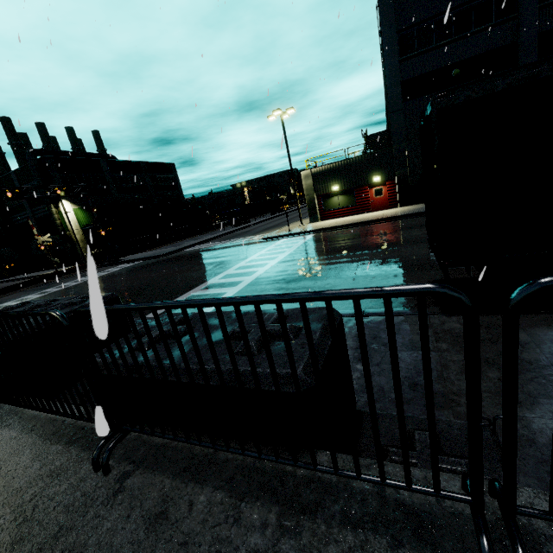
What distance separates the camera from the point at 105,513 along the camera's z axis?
1420 millimetres

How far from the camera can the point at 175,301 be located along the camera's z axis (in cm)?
121

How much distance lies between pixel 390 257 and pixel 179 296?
8886mm

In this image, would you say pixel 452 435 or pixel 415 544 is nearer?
pixel 415 544

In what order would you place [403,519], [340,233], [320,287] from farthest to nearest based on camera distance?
[340,233], [320,287], [403,519]

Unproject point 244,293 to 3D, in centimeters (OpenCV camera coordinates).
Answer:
(-118, 63, 1034)

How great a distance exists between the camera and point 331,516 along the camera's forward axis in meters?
1.19

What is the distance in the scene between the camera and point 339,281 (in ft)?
30.7

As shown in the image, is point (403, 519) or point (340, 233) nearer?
point (403, 519)

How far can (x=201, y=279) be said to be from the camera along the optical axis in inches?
563

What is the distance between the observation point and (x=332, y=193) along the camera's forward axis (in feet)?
84.4

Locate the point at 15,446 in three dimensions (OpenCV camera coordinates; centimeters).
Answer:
(-197, 128, 209)

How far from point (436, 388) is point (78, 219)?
48853 mm

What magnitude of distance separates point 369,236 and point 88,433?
51.4 feet

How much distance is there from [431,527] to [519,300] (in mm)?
985

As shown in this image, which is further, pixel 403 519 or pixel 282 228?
pixel 282 228

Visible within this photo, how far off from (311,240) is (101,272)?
70.5 feet

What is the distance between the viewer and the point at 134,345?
226cm

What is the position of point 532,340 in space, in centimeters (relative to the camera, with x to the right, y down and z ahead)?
(379, 94, 409)

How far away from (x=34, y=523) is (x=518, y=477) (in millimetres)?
3563

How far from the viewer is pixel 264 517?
1244mm

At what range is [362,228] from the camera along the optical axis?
19.0 m

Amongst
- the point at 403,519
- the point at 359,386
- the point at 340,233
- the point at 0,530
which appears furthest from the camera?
the point at 340,233
